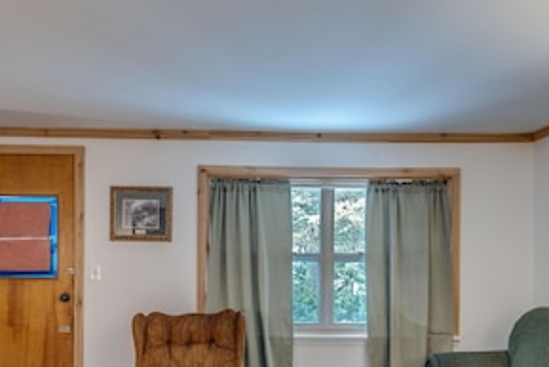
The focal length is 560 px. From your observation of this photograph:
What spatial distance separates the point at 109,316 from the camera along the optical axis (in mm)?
4132

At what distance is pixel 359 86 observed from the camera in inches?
128

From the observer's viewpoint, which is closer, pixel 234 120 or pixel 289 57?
pixel 289 57

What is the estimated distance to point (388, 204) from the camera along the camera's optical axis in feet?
14.3

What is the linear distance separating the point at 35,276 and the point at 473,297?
3.40m

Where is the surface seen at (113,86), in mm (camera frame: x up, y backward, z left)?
(539, -3263, 928)

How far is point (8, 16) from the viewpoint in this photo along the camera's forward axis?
2366 mm

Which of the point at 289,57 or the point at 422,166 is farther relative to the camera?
the point at 422,166

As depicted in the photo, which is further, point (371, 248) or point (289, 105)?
point (371, 248)

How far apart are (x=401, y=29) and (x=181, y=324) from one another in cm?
234

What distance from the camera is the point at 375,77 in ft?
10.2

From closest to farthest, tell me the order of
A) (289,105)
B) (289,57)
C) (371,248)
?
(289,57) → (289,105) → (371,248)

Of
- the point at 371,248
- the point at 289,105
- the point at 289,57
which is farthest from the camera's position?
the point at 371,248

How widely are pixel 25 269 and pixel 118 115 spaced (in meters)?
1.42

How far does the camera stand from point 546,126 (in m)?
4.25

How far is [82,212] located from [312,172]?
1.80 metres

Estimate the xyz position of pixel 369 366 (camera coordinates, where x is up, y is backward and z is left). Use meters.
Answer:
(-1.42, -4.19, -0.73)

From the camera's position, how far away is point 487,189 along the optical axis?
4445mm

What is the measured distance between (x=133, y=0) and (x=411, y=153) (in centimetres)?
279

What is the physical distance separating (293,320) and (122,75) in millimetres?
2248

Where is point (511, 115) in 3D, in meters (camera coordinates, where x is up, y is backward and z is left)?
(0.44, -3.92, -1.61)

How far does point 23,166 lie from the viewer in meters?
4.29

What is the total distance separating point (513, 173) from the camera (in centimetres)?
448
